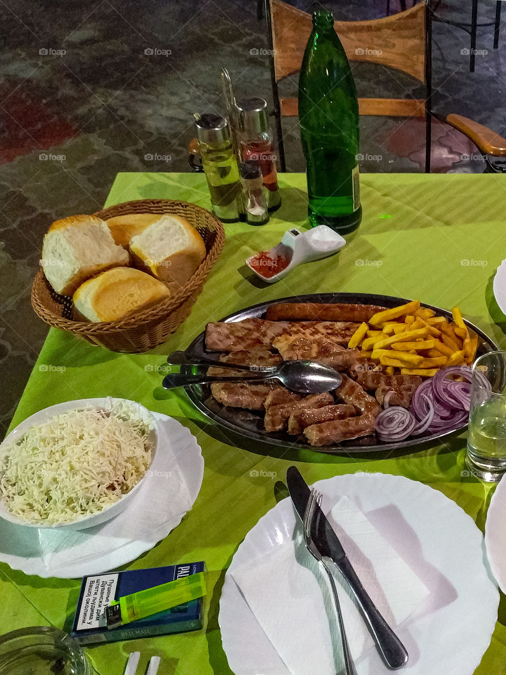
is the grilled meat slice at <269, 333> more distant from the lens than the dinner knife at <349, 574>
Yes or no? yes
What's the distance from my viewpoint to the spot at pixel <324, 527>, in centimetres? 80.8 centimetres
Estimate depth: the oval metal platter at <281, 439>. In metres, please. 0.899 metres
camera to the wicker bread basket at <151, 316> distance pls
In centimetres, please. 97.7 centimetres
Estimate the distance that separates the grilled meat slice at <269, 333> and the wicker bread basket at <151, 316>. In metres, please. 0.134 metres
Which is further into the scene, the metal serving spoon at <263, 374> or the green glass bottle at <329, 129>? the green glass bottle
